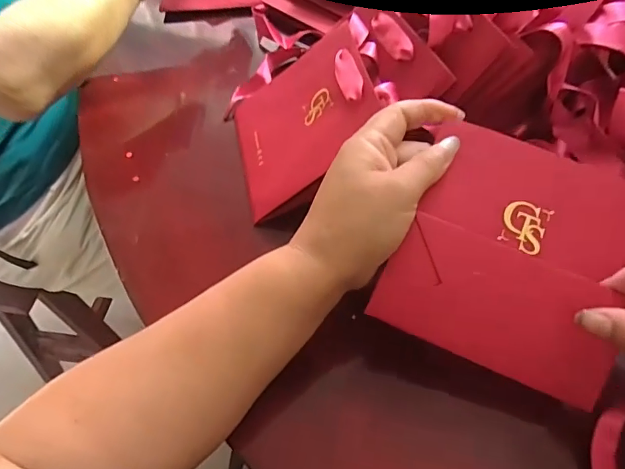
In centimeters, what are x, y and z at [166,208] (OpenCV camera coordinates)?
(-12.8, -2.3, 40.7)

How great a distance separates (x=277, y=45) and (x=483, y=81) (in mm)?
257

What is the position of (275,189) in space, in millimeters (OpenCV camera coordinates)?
(-31, -38, 392)

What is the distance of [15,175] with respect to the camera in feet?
2.095

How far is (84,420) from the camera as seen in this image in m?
0.246

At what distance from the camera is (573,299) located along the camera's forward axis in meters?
0.271

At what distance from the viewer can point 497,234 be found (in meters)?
0.286

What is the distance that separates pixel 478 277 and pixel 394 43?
0.213 m

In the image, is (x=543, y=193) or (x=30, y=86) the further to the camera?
(x=30, y=86)

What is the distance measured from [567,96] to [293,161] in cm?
24.1

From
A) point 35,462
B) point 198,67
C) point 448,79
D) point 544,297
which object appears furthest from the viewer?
point 198,67

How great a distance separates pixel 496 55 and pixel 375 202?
0.172 meters

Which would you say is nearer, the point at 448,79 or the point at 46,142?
the point at 448,79

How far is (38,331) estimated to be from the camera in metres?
1.012

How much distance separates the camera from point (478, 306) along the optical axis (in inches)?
10.94

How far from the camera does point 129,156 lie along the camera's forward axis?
0.443 meters

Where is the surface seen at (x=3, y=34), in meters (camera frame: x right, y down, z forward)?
(-0.273, -0.177, 0.411)

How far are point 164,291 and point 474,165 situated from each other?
0.808 feet

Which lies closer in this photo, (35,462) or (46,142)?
(35,462)

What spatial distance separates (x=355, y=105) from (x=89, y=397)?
26.6 cm

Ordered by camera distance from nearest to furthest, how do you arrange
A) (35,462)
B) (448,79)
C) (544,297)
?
(35,462), (544,297), (448,79)

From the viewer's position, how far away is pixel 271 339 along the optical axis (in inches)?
10.51

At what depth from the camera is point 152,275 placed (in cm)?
37.1
